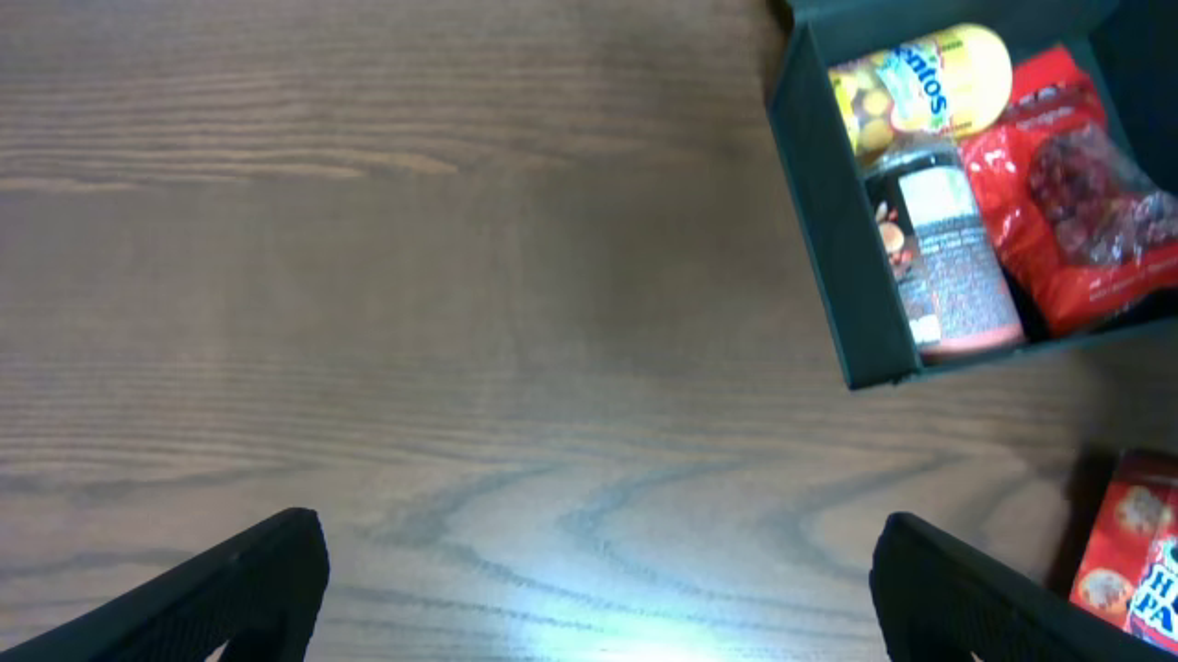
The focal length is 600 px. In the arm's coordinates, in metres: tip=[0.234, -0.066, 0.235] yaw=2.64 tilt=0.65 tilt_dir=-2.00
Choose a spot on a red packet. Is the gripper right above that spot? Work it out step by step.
Red packet: pixel (1127, 580)
Where the gripper would land: (614, 475)
Offset right in the picture ≈ 0.239 m
Offset up in the picture ≈ -0.043 m
Picture right, in the arm's axes = (cos(yaw), sin(yaw)) = (cos(2.64), sin(2.64)) = (-0.877, 0.481)
Picture up, in the arm's axes = (-sin(yaw), cos(yaw)) = (-0.481, -0.877)
Move = offset right · picture right + offset up · picture up = 0.239 · (-0.877, 0.481) + (-0.043) · (-0.481, -0.877) = (-0.189, 0.153) m
Target = tip + move = (0.234, -0.066) + (-0.189, 0.153) = (0.045, 0.087) m
Length of the move = √((-0.189)² + 0.153²) = 0.243 m
Lined up (within 0.02 m)? 0.243 ≥ 0.02, so no
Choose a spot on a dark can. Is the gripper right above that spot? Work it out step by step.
Dark can: pixel (947, 273)
Where the gripper would land: (614, 475)
Offset right in the picture ≈ 0.152 m
Offset up in the picture ≈ 0.095 m
Picture right, in the arm's axes = (cos(yaw), sin(yaw)) = (cos(2.64), sin(2.64)) = (-0.877, 0.481)
Picture up, in the arm's axes = (-sin(yaw), cos(yaw)) = (-0.481, -0.877)
Move = offset right · picture right + offset up · picture up = 0.152 · (-0.877, 0.481) + 0.095 · (-0.481, -0.877) = (-0.179, -0.010) m
Target = tip + move = (0.234, -0.066) + (-0.179, -0.010) = (0.055, -0.076) m
Length of the move = √((-0.179)² + (-0.010)²) = 0.179 m
Lined up (within 0.02 m)? 0.179 ≥ 0.02, so no
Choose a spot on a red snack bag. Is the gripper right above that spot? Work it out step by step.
Red snack bag: pixel (1081, 219)
Where the gripper would land: (614, 475)
Offset right in the picture ≈ 0.228 m
Offset up in the picture ≈ 0.126 m
Picture right, in the arm's axes = (cos(yaw), sin(yaw)) = (cos(2.64), sin(2.64)) = (-0.877, 0.481)
Picture up, in the arm's axes = (-sin(yaw), cos(yaw)) = (-0.481, -0.877)
Move = offset right · picture right + offset up · picture up = 0.228 · (-0.877, 0.481) + 0.126 · (-0.481, -0.877) = (-0.261, -0.001) m
Target = tip + move = (0.234, -0.066) + (-0.261, -0.001) = (-0.027, -0.067) m
Length of the move = √((-0.261)² + (-0.001)²) = 0.261 m
Lined up (within 0.02 m)? 0.261 ≥ 0.02, so no
